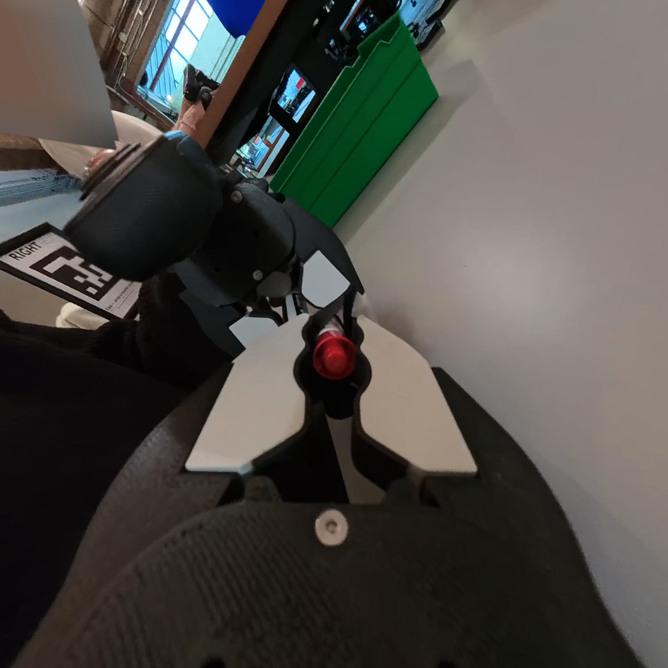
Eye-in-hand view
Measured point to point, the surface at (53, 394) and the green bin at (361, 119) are 0.463 m apart.
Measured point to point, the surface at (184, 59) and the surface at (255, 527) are 6.791 m apart.
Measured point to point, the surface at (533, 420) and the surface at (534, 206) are 0.143 m apart.
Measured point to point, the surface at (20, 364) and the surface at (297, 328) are 0.292 m apart.
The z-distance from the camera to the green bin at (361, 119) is 0.379 m.
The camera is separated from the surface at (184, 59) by 4.544 m.
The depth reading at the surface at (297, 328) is 0.116 m.
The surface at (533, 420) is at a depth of 0.132 m.
